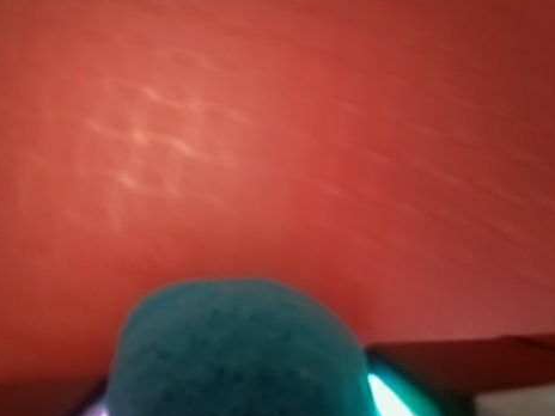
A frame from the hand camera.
Q: How far back from the lens is the surface at x=336, y=117?
A: Approximately 8.0 centimetres.
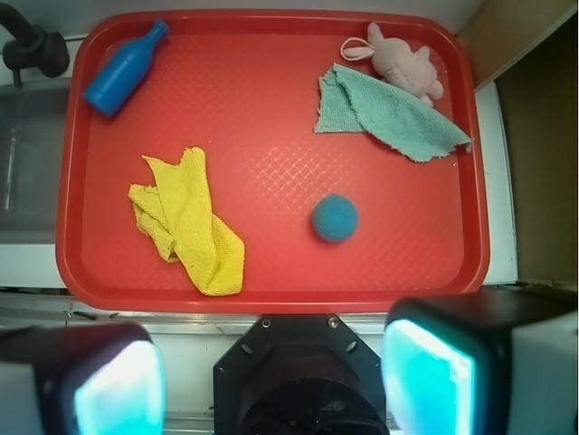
Q: How far back from the lens is the blue ball at x=335, y=219?
A: Approximately 25.0 centimetres.
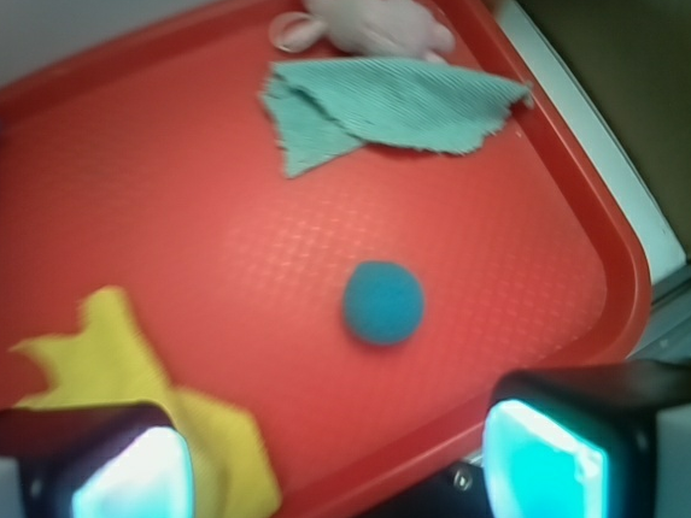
Q: How far back from the lens is the blue ball at x=384, y=304?
A: Approximately 18.2 centimetres.
